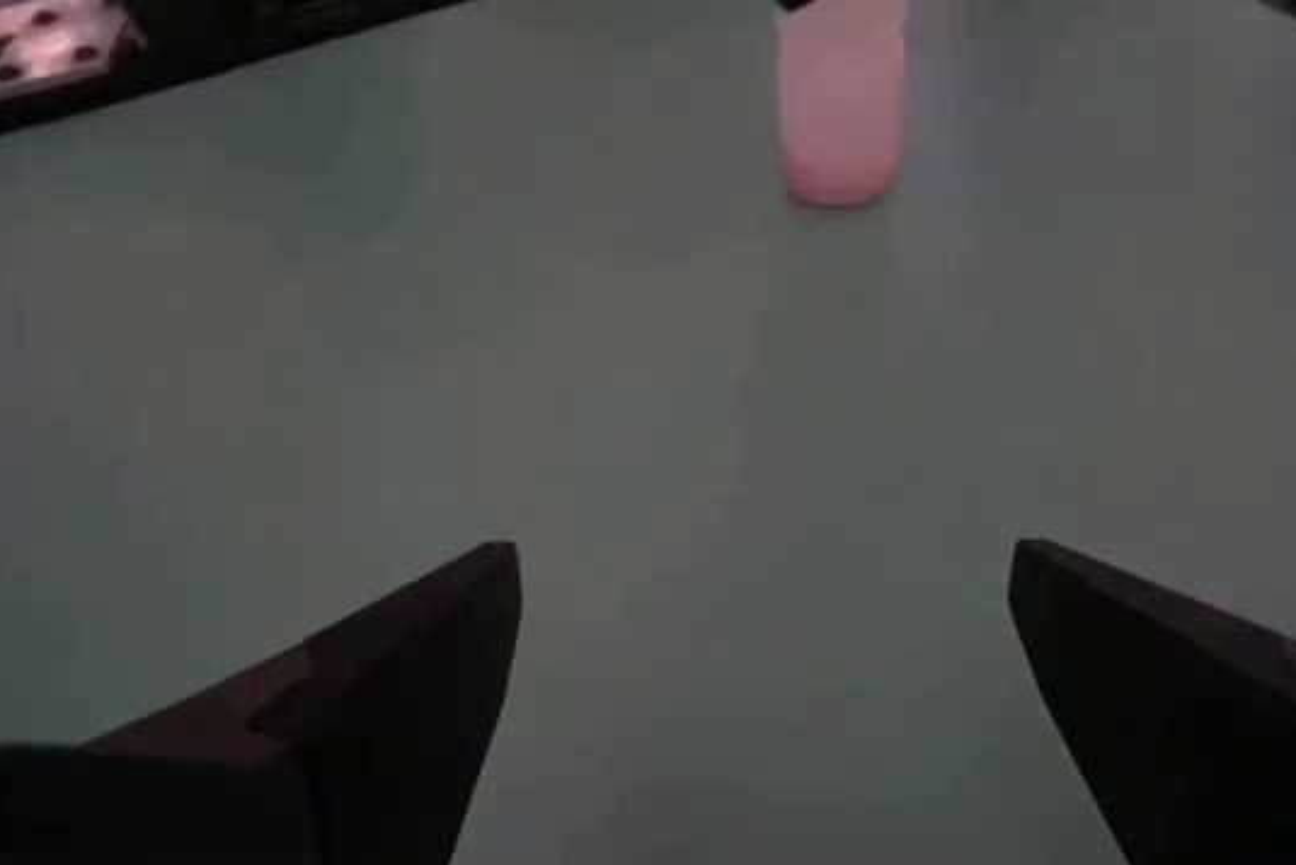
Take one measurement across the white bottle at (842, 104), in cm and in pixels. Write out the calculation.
Actual size ≈ 3.3 cm
Opposite edges: (778, 104), (902, 104)
Size in pixels = 902 - 778 = 124 px
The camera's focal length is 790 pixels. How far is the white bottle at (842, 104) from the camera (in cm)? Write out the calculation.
Distance = focal length * actual size / size in pixels = 790 * 3.3 / 124 = 21.0 cm
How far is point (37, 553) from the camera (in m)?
0.189
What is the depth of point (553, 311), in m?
0.215
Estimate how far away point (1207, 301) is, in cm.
18.5
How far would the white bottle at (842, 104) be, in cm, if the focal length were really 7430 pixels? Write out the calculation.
Distance = focal length * actual size / size in pixels = 7430 * 3.3 / 124 = 197.7 cm
